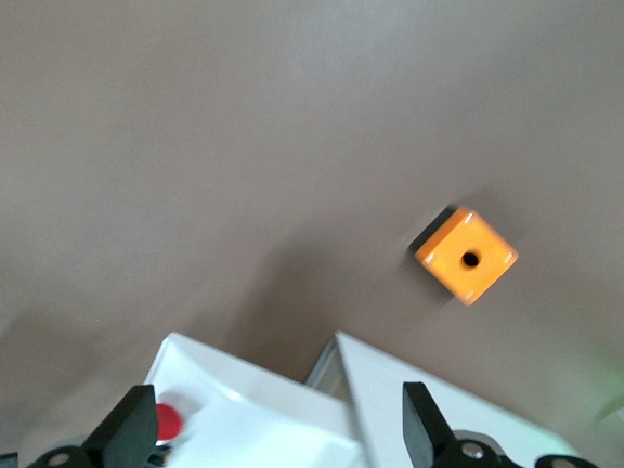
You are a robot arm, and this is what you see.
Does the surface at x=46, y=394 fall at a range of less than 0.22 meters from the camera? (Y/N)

N

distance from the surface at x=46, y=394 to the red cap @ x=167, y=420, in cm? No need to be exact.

From the surface at x=46, y=394 to the red cap @ x=167, y=420 it is 29 centimeters.

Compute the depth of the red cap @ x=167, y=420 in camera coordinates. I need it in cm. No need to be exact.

Relative to the camera, the red cap @ x=167, y=420 sits at a depth of 36 centimeters.

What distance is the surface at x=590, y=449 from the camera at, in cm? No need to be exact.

From the viewpoint of this photo, the surface at x=590, y=449 is 59 centimeters away.

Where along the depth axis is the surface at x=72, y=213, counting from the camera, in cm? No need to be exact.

Seen from the camera, the surface at x=72, y=213 lies at a depth of 49 centimeters.

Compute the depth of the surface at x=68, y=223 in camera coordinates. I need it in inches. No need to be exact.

Measured from the camera, the surface at x=68, y=223 is 19 inches away.

